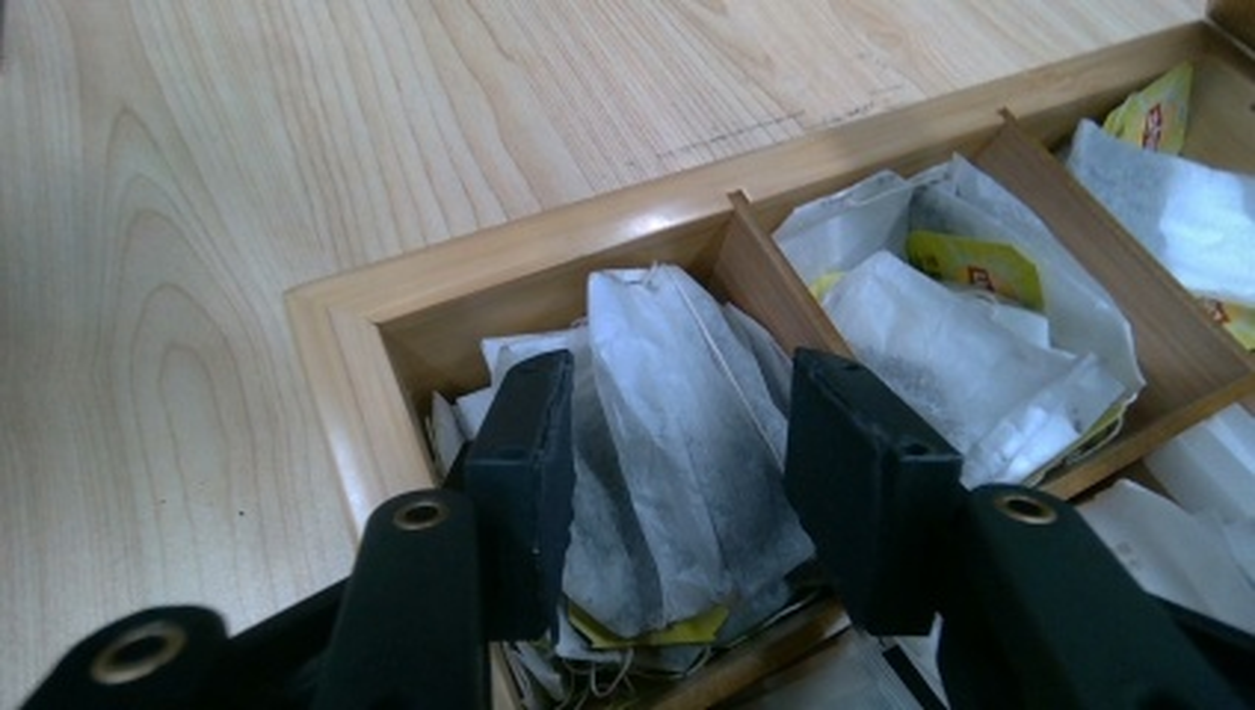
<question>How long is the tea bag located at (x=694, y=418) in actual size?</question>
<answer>58 mm.</answer>
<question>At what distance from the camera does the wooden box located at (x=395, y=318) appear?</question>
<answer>101 mm.</answer>
